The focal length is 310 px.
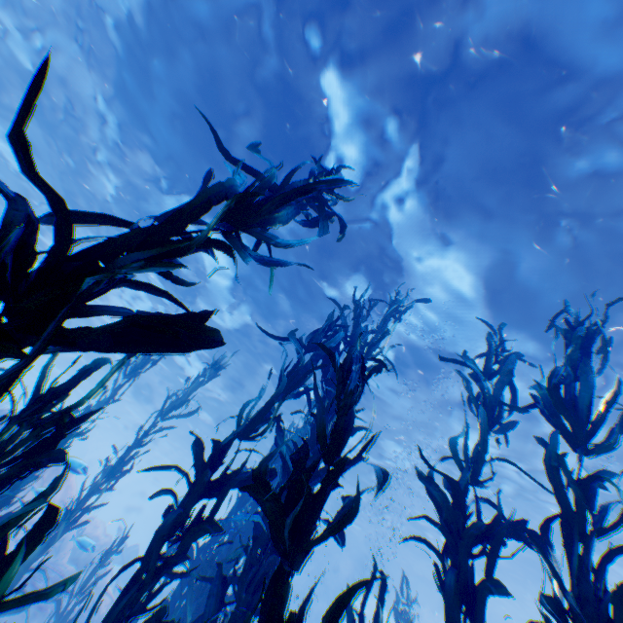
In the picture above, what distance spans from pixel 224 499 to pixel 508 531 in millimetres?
2527

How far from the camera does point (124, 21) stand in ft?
29.5

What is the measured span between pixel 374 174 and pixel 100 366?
8.27 m

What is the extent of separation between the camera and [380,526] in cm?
2409

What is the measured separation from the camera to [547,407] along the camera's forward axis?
2951 mm

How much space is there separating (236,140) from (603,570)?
37.2ft

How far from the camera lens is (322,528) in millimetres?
28000

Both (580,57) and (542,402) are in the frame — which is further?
(580,57)

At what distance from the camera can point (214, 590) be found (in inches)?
108

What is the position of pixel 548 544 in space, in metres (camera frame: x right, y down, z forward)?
(1.90, 1.87, 2.50)

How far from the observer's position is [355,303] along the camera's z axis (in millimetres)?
5273

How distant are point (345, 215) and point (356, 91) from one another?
321 cm

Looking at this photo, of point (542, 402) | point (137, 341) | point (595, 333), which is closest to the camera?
point (137, 341)

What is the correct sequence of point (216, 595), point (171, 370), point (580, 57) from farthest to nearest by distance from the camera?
1. point (171, 370)
2. point (580, 57)
3. point (216, 595)

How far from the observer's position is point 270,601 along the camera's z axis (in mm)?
1835

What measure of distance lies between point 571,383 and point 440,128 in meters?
6.71

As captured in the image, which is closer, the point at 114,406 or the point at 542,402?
the point at 542,402

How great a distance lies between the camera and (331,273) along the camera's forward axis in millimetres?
11344

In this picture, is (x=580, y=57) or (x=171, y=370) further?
(x=171, y=370)

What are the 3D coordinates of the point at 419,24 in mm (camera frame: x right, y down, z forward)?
(2246, -5986, 6504)

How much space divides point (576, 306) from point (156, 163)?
14.5 metres

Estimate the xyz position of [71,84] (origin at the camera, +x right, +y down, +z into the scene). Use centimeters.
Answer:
(-855, -809, 1109)

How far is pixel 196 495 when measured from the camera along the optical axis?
263cm
